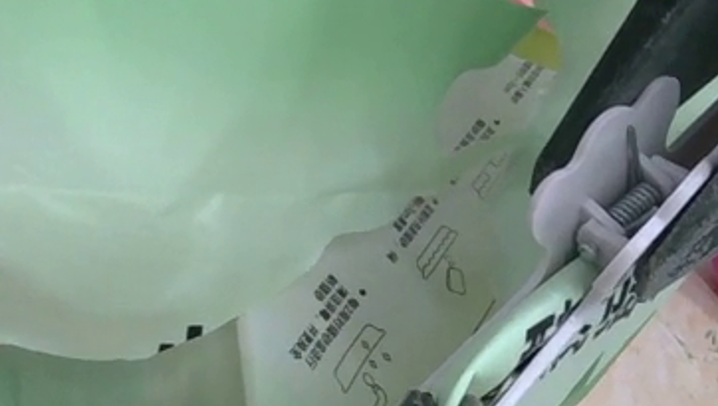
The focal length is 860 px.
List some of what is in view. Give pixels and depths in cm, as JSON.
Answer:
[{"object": "thin bag", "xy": [125, 167], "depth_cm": 17.1}]

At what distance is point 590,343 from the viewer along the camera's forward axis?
170 millimetres

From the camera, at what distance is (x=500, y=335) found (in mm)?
148

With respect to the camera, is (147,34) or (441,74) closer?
(147,34)

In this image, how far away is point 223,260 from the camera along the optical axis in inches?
7.20

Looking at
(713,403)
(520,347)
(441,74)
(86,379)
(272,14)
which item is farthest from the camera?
(713,403)

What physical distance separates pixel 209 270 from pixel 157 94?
1.44 inches

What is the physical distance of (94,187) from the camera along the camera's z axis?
0.168m

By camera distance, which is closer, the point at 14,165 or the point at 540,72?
the point at 14,165

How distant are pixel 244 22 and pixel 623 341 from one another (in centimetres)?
10.5

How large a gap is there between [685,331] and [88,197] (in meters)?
0.398

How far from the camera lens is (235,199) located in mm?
184

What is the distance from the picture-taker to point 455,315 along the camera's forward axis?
20.8 cm

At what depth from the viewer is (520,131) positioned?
0.207 m

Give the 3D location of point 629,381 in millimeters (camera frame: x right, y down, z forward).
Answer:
(140, 92, 425)

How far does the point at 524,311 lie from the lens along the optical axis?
0.153m

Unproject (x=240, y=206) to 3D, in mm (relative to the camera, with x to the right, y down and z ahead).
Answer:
(-24, 1, 185)

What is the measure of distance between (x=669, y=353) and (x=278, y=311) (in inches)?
13.01
